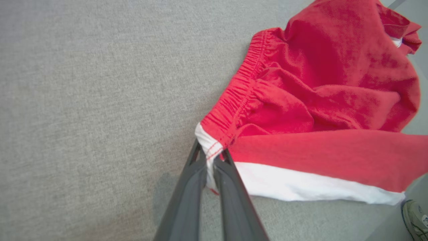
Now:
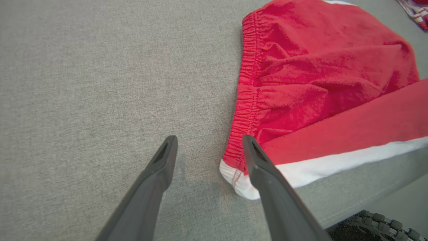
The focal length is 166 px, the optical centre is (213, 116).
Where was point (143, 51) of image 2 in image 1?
[46, 135]
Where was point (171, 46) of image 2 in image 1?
[89, 123]
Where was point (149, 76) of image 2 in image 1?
[54, 176]
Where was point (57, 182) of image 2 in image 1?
out of view
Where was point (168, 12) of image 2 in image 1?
[89, 67]
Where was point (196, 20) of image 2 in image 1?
[129, 77]
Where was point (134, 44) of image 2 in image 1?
[34, 124]
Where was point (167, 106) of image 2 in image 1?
[81, 222]
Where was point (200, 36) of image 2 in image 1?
[132, 104]
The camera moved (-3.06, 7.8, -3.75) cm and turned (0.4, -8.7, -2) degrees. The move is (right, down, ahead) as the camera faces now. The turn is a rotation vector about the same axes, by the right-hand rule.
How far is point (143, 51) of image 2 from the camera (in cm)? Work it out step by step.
Same point in image 1: (46, 135)
Lens distortion: too large to triangulate
Estimated depth ~ 16.9 cm
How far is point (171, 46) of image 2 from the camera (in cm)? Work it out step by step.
Same point in image 1: (89, 123)
Lens distortion: small
With the camera's turn undone = (89, 123) rotated by (-0.4, 8.7, 2) degrees = (124, 120)
Disparity in y = 120 - 46 = 74 px
Pixels from centre = 120 - 116 = 4 px
Depth = (focal length * move down - pixels from centre * move ahead) / disparity = (166 * 7.8 - 4 * (-3.75)) / 74 = (1294.8 - (-15)) / 74 = 1309.8 / 74 = 17.7 cm
